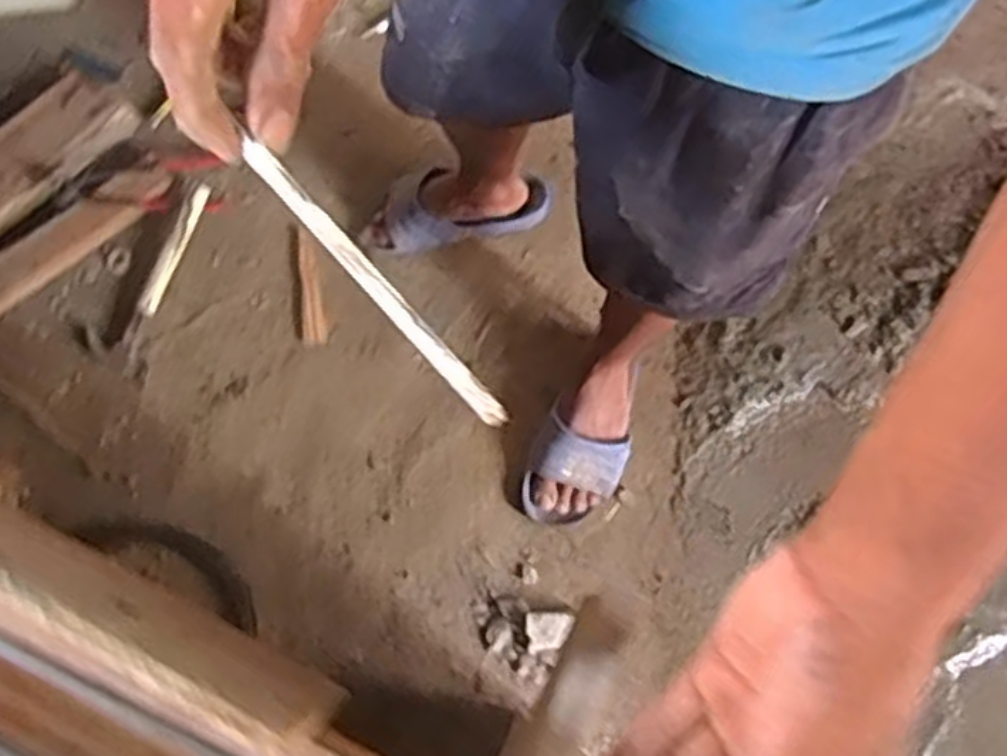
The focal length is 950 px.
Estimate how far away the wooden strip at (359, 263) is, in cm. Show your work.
Edges: (244, 142), (502, 424)
Physical size ≈ 15.0 cm
Size in the image = √((502 - 244)² + (424 - 142)²) = 382 px
Depth = focal length · physical size / size in the image = 950 · 15.0 / 382 = 37.3 cm
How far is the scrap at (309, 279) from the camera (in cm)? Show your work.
Edges: (305, 230), (312, 346)
Physical size ≈ 16.1 cm
Size in the image = √((312 - 305)² + (346 - 230)²) = 116 px
Depth = focal length · physical size / size in the image = 950 · 16.1 / 116 = 131.9 cm
